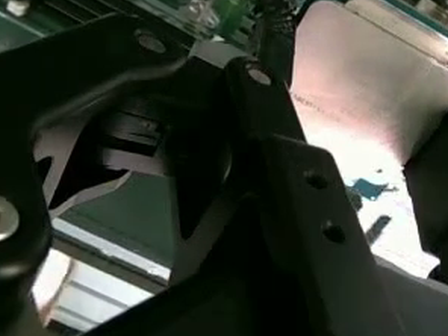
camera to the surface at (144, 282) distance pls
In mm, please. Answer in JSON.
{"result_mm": 304}
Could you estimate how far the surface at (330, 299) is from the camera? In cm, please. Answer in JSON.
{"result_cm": 6.8}
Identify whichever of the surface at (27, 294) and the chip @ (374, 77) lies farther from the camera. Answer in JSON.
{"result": "chip @ (374, 77)"}
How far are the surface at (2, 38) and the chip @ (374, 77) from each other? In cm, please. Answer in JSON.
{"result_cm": 29.8}
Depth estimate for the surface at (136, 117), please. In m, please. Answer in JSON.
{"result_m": 0.106}
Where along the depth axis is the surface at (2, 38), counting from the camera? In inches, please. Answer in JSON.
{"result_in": 15.0}
